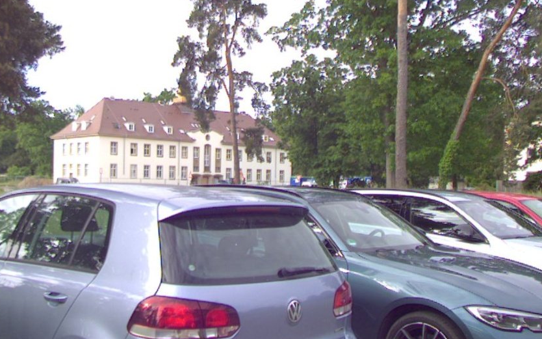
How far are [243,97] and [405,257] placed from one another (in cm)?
5957

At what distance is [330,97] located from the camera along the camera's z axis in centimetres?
8055

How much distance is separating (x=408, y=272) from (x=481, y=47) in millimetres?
50183

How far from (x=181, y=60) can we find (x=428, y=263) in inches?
2238

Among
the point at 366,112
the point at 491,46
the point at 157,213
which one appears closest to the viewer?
the point at 157,213

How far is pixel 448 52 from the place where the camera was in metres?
55.6

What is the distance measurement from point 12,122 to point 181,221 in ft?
163

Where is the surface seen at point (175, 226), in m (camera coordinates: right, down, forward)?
(-0.49, 0.28, 3.25)

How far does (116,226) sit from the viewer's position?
3.39 m

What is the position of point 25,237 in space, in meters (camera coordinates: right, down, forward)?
(-1.56, 0.41, 3.93)

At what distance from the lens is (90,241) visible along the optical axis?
3550 mm

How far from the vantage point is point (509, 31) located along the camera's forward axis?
2064 inches

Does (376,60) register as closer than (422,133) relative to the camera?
Yes

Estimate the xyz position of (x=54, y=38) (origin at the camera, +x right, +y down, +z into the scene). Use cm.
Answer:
(-304, -177, 880)

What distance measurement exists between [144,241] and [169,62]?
190 feet

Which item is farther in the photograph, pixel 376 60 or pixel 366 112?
pixel 366 112

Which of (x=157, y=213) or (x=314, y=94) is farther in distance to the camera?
(x=314, y=94)

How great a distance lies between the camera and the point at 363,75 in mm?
52210

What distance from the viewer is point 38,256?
375 cm

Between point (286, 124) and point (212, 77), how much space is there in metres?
17.0

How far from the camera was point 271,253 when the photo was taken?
3821mm

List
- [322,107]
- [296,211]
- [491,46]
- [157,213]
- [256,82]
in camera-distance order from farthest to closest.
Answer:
[322,107] → [256,82] → [491,46] → [296,211] → [157,213]

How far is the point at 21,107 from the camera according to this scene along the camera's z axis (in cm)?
4650
